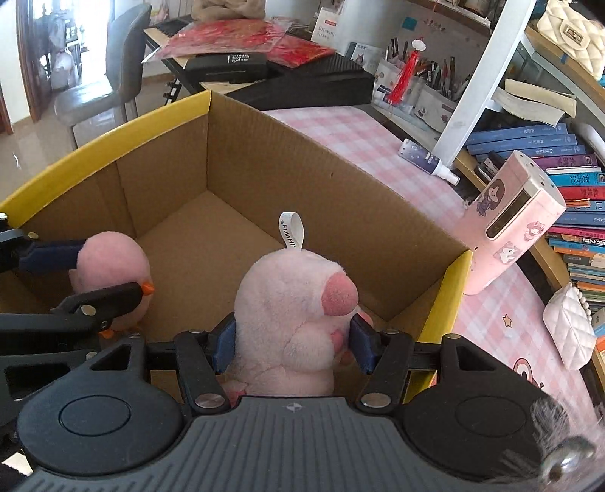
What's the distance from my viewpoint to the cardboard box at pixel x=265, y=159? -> around 8.6 inches
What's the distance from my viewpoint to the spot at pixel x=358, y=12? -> around 20.4 inches
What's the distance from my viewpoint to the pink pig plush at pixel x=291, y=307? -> around 4.5 inches
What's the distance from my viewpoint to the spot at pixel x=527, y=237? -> around 8.1 inches
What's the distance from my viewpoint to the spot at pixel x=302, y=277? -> around 4.6 inches
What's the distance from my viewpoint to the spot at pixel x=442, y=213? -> around 14.7 inches
